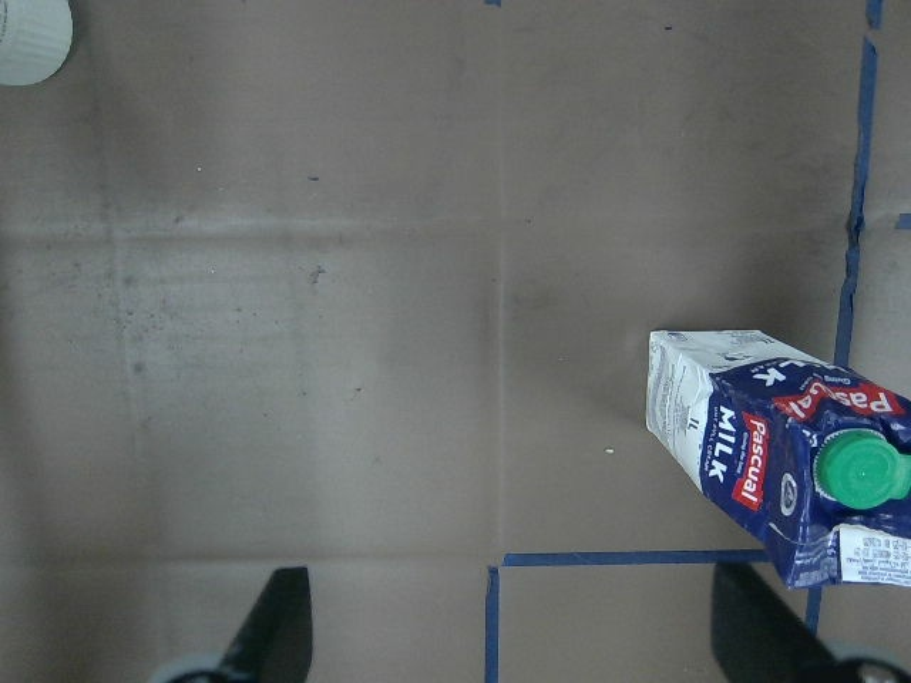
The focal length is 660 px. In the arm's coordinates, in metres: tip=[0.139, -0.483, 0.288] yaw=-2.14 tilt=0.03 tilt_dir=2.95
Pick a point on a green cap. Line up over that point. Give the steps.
Green cap: pixel (861, 470)
Going straight down, the gripper lands at: (474, 372)
Offset right in the picture ~ 0.149 m
Offset up in the picture ~ -0.010 m
Picture right, in the arm's axes = (cos(yaw), sin(yaw)) = (cos(-2.14), sin(-2.14)) = (-0.539, -0.842)
Picture up, in the arm's axes = (-sin(yaw), cos(yaw)) = (0.842, -0.539)
Move = offset right * picture right + offset up * picture up = 0.149 * (-0.539, -0.842) + (-0.010) * (0.842, -0.539) = (-0.089, -0.120) m
Target = tip + move = (0.139, -0.483) + (-0.089, -0.120) = (0.050, -0.603) m
Distance to move = sqrt((-0.089)**2 + (-0.120)**2) = 0.149 m
Lined up to begin with (within 0.02 m)? 0.149 >= 0.02, so no
